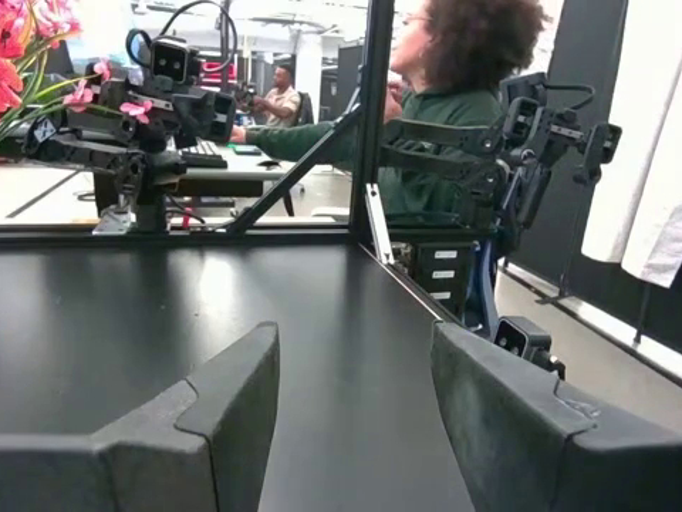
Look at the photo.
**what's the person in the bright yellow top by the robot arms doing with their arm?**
the top is dark green, not yellow, and they're reaching toward the desk

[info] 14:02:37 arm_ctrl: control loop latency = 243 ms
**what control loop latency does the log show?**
the log shows a control loop latency of 243 ms.

**Please estimate how far the spot at column 640, row 364 lies from the person at pixel column 453, row 100. Measure in metres.**
approx 2.188 meters

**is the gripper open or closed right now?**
it's open

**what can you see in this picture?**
there's a black tabletop, gripper fingers, robot arms, pink and red flowers, a couple of people, a keyboard on a desk and a white curtain.

